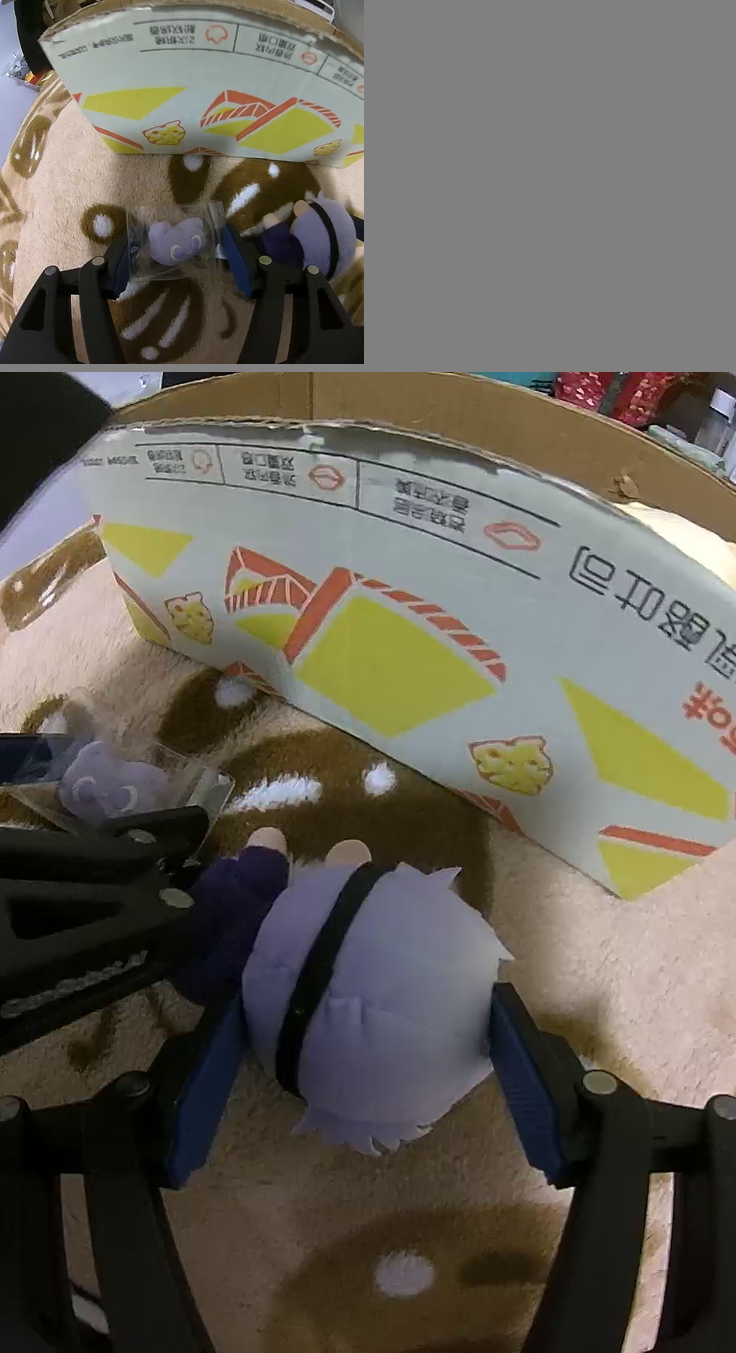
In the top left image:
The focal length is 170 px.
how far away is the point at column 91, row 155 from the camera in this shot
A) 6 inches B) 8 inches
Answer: A
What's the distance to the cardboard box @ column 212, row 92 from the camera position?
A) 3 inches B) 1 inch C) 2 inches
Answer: A
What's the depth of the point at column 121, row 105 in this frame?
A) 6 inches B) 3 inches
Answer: B
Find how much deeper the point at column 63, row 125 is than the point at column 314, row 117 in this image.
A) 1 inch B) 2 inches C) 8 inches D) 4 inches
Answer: D
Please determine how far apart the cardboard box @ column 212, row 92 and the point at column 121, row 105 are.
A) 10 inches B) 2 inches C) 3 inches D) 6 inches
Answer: B
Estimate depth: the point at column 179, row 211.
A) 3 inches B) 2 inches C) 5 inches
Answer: C
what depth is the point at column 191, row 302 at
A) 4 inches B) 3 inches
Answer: A
